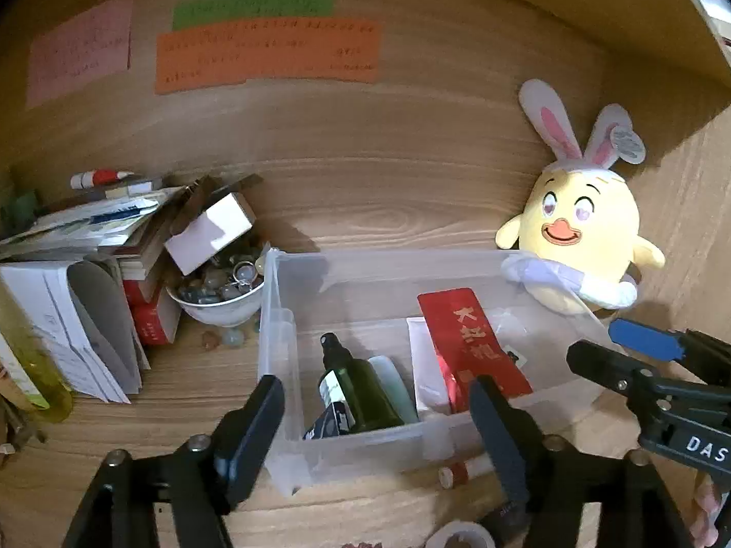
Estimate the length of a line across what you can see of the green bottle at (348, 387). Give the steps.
Physical span ≈ 3.9 cm
Opposite edges: (323, 402), (375, 372)
Span in the image = √((375 - 323)² + (402 - 372)²) = 60 px
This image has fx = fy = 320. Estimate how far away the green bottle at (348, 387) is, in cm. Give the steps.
Depth = focal length × physical span / span in the image = 320 × 3.9 / 60 = 20.8 cm
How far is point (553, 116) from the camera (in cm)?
27.6
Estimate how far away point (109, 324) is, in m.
0.17
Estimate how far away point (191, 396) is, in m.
0.21
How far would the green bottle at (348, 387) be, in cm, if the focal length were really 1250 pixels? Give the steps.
Depth = focal length × physical span / span in the image = 1250 × 3.9 / 60 = 81.2 cm
